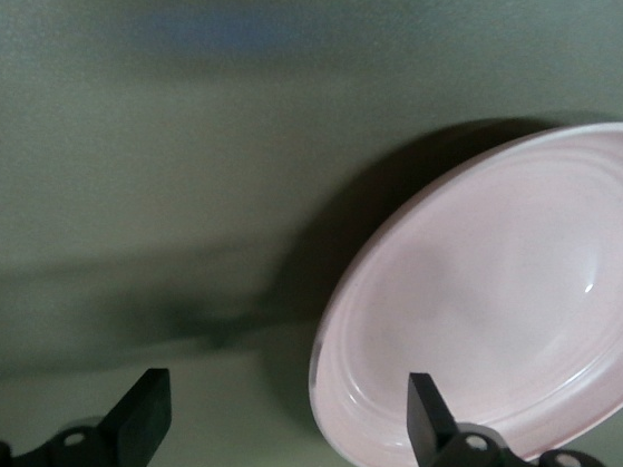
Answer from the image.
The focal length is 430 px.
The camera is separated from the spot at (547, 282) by 8.2 inches.
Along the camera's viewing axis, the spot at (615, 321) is 9.0 inches out.
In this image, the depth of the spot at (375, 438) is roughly 8.7 inches.
